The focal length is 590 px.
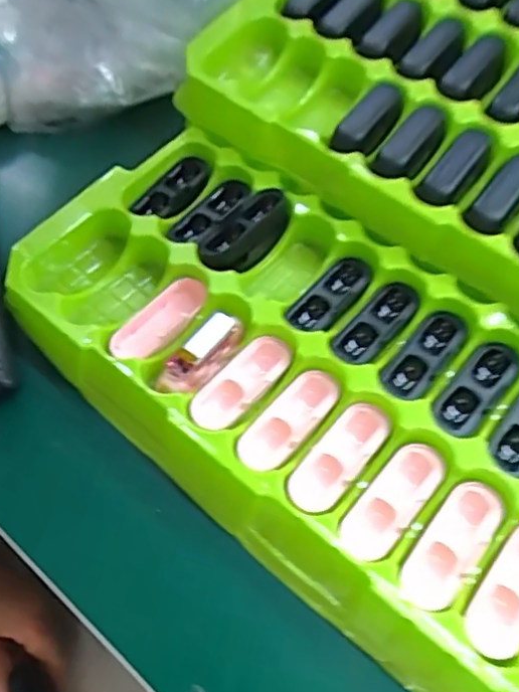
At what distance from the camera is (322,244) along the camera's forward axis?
1.192 feet

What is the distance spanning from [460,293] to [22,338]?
0.801 ft

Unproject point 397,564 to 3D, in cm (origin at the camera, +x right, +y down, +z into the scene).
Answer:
(6.0, 9.6, 25.6)

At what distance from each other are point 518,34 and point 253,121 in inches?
6.98

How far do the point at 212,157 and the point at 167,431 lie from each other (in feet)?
0.616

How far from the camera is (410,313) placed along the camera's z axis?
33.5 centimetres

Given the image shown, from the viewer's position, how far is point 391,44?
39.9 cm

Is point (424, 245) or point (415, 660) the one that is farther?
point (424, 245)

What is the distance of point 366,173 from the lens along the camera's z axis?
0.333m

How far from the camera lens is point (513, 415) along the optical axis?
0.302m

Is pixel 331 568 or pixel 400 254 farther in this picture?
pixel 400 254

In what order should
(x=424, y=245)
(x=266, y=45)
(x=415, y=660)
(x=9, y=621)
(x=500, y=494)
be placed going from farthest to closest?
1. (x=266, y=45)
2. (x=9, y=621)
3. (x=424, y=245)
4. (x=500, y=494)
5. (x=415, y=660)

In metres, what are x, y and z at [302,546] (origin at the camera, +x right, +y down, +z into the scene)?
(0.019, 0.090, 0.261)

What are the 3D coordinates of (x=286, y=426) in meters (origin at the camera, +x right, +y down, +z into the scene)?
(0.013, 0.041, 0.294)

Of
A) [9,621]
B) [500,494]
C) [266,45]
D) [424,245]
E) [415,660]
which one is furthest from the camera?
[266,45]

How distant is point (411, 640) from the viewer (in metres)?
0.240

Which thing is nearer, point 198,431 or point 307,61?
point 198,431

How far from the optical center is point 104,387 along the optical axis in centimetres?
30.8

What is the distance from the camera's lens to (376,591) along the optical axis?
24.3cm

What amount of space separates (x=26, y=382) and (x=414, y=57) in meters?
0.305

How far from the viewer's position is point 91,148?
0.407 metres

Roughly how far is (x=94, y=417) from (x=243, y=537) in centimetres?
10.2

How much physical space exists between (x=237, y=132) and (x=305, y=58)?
0.255 feet
